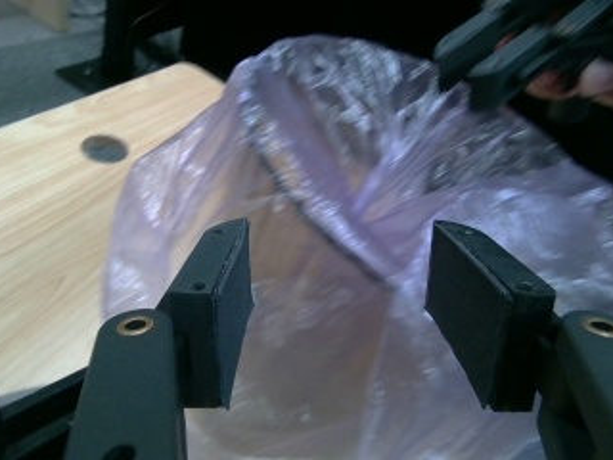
the point at (12, 167) camera depth (inches)	16
front-most of the point at (31, 66), the point at (64, 183)	point at (64, 183)
proximity winner the point at (79, 137) vs the point at (504, 367)	point at (504, 367)
measured depth of the point at (207, 380) (inches)	3
lens-to-point at (246, 121) distance (inches)	6
